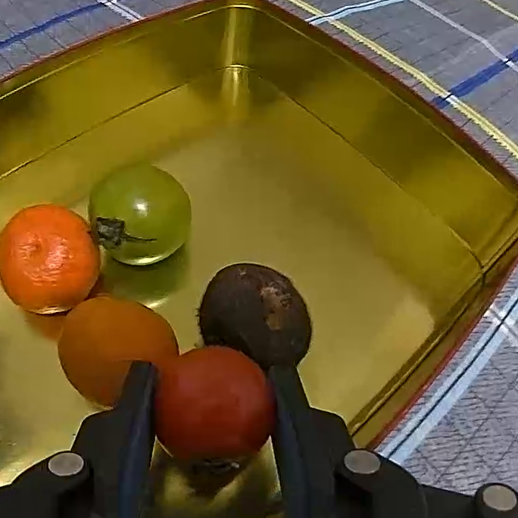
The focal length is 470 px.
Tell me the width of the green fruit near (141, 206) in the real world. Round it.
3 centimeters.
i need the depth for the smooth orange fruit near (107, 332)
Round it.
13 centimeters.
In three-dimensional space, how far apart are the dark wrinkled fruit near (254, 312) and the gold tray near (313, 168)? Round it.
10 centimeters.
